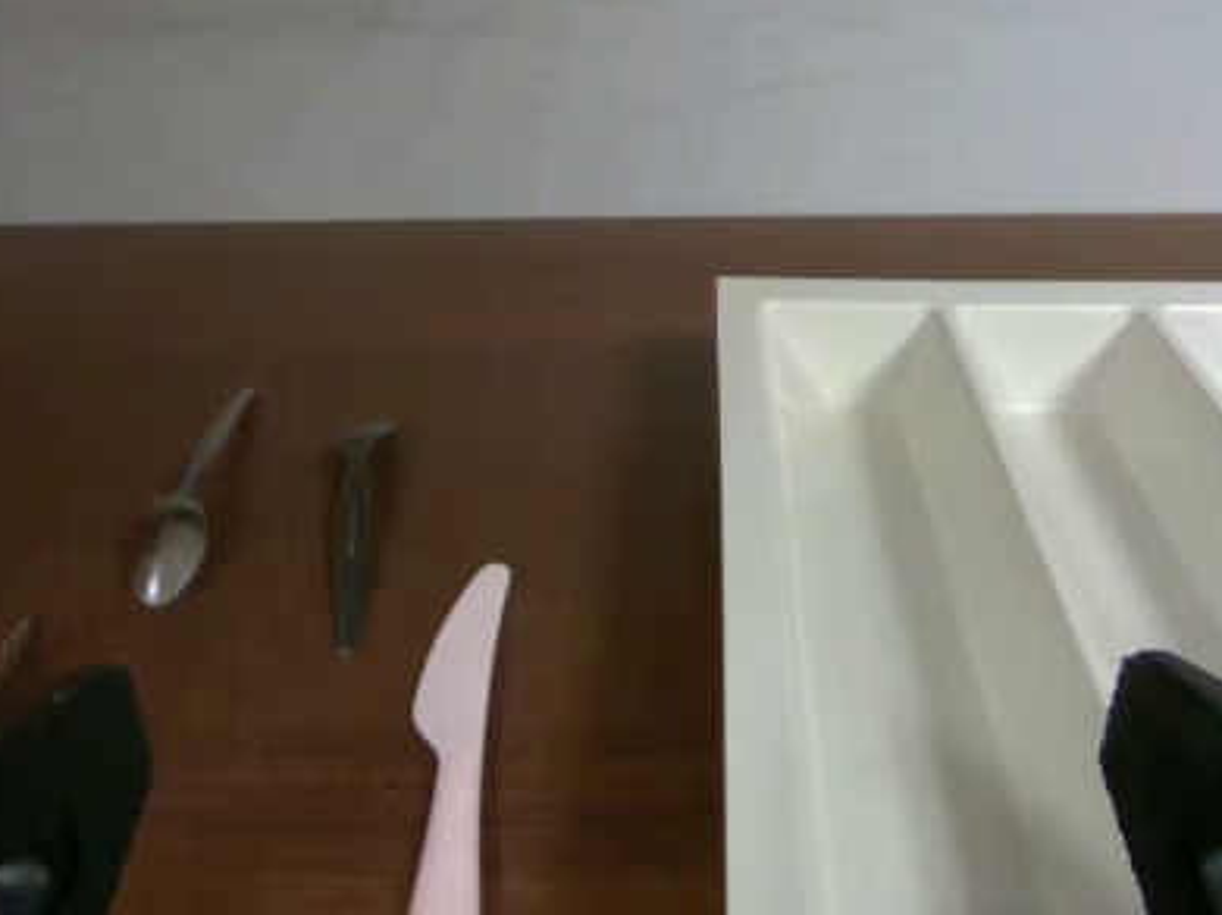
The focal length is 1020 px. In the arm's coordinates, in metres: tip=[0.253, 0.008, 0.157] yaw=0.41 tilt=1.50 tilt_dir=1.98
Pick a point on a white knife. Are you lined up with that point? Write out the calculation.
White knife: pixel (452, 700)
Where the gripper would land if lowered vertically: below the picture
Offset right in the picture ≈ -0.055 m
Offset up in the picture ≈ 0.147 m
Picture right, in the arm's axes = (cos(yaw), sin(yaw)) = (cos(0.41), sin(0.41)) = (0.917, 0.399)
Picture up, in the arm's axes = (-sin(yaw), cos(yaw)) = (-0.399, 0.917)
Move = offset right × picture right + offset up × picture up = -0.055 × (0.917, 0.399) + 0.147 × (-0.399, 0.917) = (-0.109, 0.113) m
New position = tip + move = (0.253, 0.008) + (-0.109, 0.113) = (0.144, 0.121) m
Distance to move = √((-0.109)² + 0.113²) = 0.157 m
Lined up (within 0.02 m)? 0.157 ≥ 0.02, so no
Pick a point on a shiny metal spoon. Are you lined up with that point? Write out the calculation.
Shiny metal spoon: pixel (173, 553)
Where the gripper would land if lowered vertically: below the picture
Offset right in the picture ≈ -0.162 m
Offset up in the picture ≈ 0.207 m
Picture right, in the arm's axes = (cos(yaw), sin(yaw)) = (cos(0.41), sin(0.41)) = (0.917, 0.399)
Picture up, in the arm's axes = (-sin(yaw), cos(yaw)) = (-0.399, 0.917)
Move = offset right × picture right + offset up × picture up = -0.162 × (0.917, 0.399) + 0.207 × (-0.399, 0.917) = (-0.231, 0.125) m
New position = tip + move = (0.253, 0.008) + (-0.231, 0.125) = (0.022, 0.133) m
Distance to move = √((-0.231)² + 0.125²) = 0.263 m
Lined up (within 0.02 m)? 0.263 ≥ 0.02, so no
